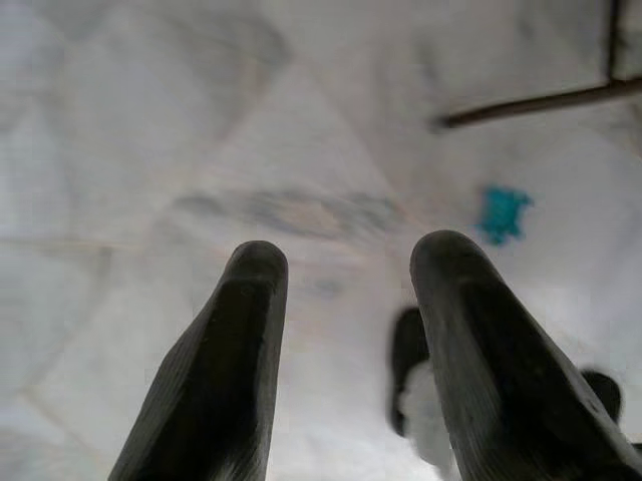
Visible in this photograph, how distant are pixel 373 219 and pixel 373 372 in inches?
9.47

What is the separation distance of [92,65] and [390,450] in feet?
3.08

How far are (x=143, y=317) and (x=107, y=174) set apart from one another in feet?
0.99

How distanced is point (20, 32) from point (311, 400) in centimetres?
96.4

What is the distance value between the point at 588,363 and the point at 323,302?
421 millimetres

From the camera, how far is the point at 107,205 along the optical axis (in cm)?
74.7

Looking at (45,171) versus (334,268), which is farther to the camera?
(45,171)

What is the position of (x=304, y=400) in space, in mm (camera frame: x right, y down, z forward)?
(-33, 253, 646)

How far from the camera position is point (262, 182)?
676mm

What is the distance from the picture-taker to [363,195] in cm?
66.5

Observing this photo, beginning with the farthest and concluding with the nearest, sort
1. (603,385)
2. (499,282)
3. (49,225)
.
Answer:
(49,225)
(603,385)
(499,282)

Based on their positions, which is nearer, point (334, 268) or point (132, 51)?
point (334, 268)

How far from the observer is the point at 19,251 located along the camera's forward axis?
772mm

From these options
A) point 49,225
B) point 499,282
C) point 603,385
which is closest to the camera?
point 499,282

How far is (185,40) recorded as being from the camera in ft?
2.76

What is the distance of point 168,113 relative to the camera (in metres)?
0.79

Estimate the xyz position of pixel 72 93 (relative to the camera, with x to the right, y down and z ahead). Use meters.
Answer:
(-0.529, -0.306, 0.857)

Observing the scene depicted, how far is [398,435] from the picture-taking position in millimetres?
640

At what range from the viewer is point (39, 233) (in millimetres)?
774

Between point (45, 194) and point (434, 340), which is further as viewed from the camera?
point (45, 194)

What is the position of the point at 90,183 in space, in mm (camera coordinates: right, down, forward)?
(-450, -107, 786)

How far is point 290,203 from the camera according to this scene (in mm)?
668

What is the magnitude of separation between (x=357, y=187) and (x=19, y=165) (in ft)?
2.31
